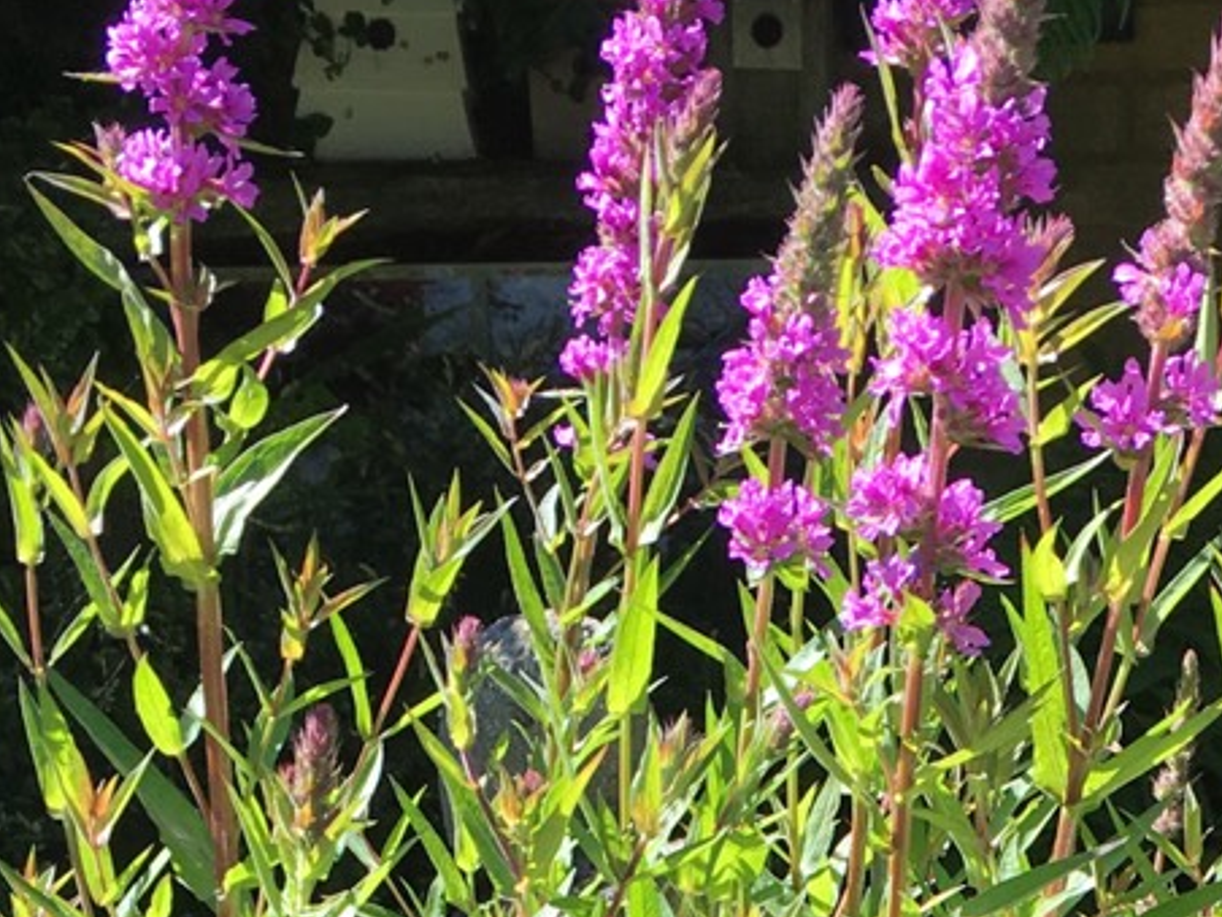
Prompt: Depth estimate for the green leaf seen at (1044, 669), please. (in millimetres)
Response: 1732 millimetres

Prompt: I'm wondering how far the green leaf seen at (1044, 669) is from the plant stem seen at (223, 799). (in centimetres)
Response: 35 centimetres

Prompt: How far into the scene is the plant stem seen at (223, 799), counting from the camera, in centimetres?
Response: 181 centimetres

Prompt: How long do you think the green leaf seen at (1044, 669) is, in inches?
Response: 4 inches

